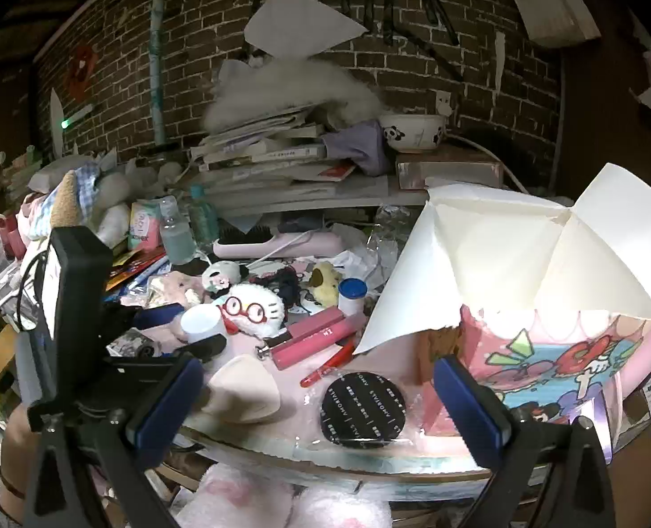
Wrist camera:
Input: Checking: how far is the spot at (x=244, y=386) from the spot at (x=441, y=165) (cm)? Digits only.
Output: 36.1
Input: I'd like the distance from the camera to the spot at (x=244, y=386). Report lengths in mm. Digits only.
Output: 202
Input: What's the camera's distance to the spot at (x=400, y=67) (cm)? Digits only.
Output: 53.3
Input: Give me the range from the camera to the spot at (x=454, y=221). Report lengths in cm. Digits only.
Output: 22.6
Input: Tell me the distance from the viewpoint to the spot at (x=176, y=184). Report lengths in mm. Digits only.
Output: 508
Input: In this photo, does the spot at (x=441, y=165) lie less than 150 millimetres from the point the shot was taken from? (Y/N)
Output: N
